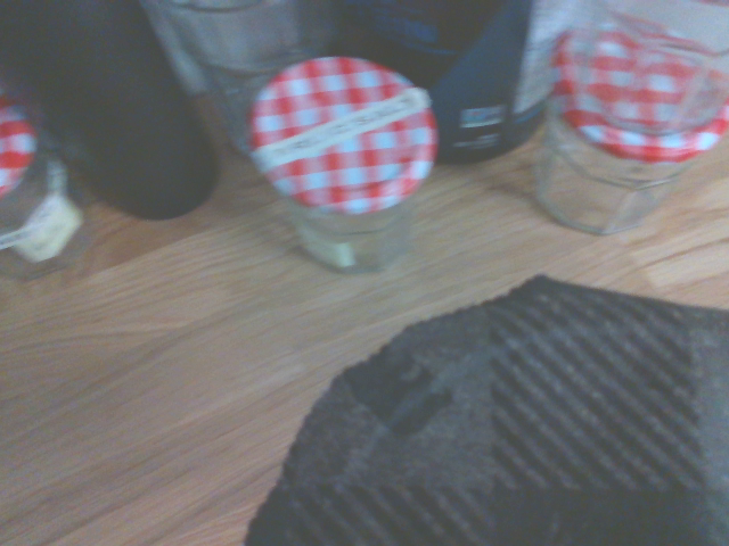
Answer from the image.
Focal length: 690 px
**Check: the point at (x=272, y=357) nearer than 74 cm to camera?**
yes

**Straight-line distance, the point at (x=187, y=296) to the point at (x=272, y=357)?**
about 6.3 cm

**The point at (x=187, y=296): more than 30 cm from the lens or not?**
yes

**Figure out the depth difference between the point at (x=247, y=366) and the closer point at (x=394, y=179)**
about 8.4 cm

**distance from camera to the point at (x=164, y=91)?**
about 34.6 cm

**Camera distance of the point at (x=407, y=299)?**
about 38.2 cm

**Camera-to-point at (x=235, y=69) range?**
about 35.5 cm

